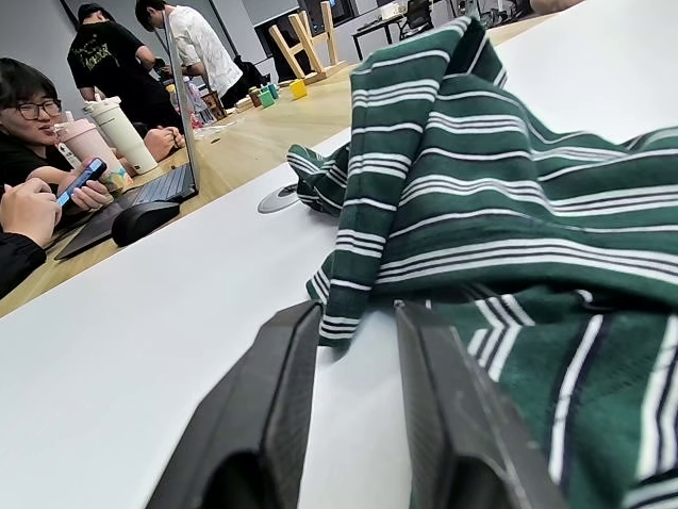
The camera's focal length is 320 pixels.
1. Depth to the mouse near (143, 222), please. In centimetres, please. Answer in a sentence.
Along the camera's viewing axis, the mouse near (143, 222) is 43.1cm out.
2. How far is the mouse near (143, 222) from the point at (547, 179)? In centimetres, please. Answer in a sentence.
The distance of the mouse near (143, 222) from the point at (547, 179) is about 45.0cm.
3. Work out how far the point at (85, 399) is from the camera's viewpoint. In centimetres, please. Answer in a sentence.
From the lens, the point at (85, 399) is about 18.9cm away.
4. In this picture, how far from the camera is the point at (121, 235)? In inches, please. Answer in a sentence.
The distance from the camera to the point at (121, 235) is 16.7in.
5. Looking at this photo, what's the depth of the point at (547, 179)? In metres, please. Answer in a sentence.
The point at (547, 179) lies at roughly 0.147m from the camera.
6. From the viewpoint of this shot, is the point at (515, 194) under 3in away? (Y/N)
N.
